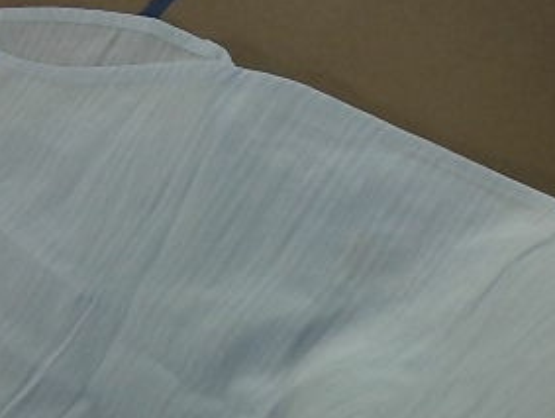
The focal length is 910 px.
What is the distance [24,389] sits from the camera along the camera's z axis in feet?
1.458

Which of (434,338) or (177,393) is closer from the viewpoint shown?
(434,338)

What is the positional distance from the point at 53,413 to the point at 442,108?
0.753ft

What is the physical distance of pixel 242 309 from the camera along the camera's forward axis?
41.7 cm

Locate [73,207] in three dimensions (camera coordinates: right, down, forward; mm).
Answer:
(-98, -1, 456)

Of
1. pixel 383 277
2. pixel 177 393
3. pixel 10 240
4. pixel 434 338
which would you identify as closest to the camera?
pixel 434 338

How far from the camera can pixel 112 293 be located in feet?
1.444

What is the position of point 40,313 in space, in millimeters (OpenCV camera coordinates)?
(-112, 50, 449)

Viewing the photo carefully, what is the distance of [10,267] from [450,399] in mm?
232

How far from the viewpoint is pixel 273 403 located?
395mm

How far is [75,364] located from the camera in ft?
1.439

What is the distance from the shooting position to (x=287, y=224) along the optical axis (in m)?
0.418

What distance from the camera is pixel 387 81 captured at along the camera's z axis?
1.373ft

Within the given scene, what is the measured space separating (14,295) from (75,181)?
0.062 metres

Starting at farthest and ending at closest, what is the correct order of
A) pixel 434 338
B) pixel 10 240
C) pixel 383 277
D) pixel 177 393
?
pixel 10 240, pixel 177 393, pixel 383 277, pixel 434 338

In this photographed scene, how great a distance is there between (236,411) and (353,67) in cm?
16.6

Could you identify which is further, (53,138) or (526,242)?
(53,138)

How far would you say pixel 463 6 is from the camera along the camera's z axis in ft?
1.354

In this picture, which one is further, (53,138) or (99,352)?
(53,138)

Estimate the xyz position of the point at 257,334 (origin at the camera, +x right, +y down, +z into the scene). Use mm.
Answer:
(-9, 56, 410)

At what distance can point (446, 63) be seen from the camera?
41.0 centimetres

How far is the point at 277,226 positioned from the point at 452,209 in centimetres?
8.2

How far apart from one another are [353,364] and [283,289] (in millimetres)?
51
